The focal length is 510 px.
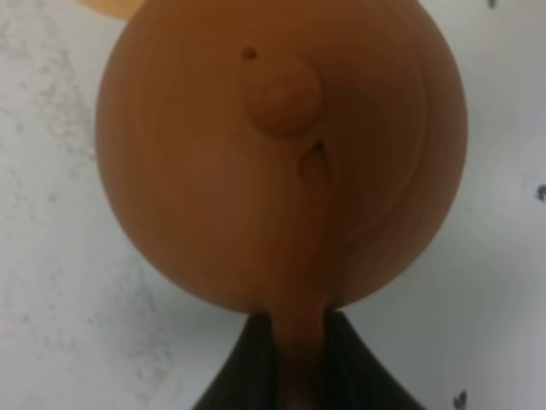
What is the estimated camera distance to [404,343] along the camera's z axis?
0.779 ft

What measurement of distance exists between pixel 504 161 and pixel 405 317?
8.8cm

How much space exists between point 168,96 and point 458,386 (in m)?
0.20

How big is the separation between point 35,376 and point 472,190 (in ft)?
0.65

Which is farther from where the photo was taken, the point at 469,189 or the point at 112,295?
the point at 469,189

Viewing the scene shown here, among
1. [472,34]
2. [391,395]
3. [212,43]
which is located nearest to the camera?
[391,395]

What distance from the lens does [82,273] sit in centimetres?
17.9

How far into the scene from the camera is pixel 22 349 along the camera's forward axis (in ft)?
0.58

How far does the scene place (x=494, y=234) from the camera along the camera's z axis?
0.25 meters

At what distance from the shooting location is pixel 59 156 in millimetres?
170

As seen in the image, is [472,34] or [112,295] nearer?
[112,295]

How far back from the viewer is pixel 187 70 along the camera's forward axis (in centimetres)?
15.5

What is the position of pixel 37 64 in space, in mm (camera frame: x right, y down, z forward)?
(-73, -45, 164)

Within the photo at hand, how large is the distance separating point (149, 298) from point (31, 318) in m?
0.04

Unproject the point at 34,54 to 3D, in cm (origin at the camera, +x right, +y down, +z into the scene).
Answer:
(-7.4, -4.8, 16.3)

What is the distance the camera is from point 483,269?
0.25 metres

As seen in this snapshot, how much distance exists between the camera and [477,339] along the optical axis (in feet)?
0.83
